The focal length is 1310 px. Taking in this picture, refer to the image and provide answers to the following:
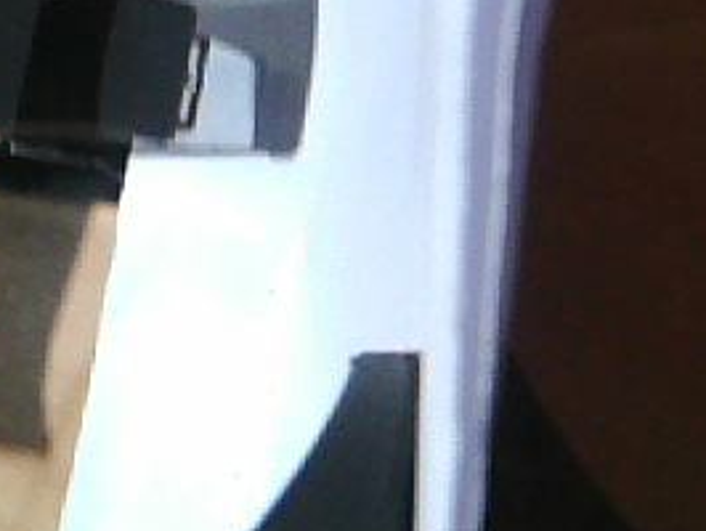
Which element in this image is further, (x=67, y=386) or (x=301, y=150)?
(x=67, y=386)

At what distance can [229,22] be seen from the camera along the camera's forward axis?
0.242m

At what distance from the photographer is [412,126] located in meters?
0.205

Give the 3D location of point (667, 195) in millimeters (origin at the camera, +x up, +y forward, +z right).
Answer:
(10, 192, 46)

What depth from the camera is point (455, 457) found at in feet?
0.342

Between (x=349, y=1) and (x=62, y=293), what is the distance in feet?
0.341

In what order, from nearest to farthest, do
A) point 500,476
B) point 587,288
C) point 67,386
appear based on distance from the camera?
point 500,476 < point 587,288 < point 67,386

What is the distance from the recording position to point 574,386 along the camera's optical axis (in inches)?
7.82

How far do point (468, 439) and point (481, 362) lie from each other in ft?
0.039

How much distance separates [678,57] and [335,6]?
6.5 centimetres

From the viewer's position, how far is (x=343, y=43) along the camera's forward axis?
0.739 feet

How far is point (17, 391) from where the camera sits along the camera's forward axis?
0.981 feet

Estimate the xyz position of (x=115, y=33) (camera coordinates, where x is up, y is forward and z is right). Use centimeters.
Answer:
(3.5, 20.0, -3.6)

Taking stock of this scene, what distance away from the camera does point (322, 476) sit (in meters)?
0.095

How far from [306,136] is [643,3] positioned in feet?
0.209

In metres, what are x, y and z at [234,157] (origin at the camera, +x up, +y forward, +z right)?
(0.019, 0.238, -0.021)

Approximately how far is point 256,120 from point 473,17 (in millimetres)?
142

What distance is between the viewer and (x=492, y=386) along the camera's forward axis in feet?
0.360

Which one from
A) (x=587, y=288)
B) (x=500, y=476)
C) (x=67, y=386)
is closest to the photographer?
(x=500, y=476)

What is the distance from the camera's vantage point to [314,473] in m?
0.096

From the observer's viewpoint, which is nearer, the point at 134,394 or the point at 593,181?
the point at 593,181

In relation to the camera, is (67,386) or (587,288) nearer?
(587,288)

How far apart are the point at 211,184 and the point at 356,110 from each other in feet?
0.117
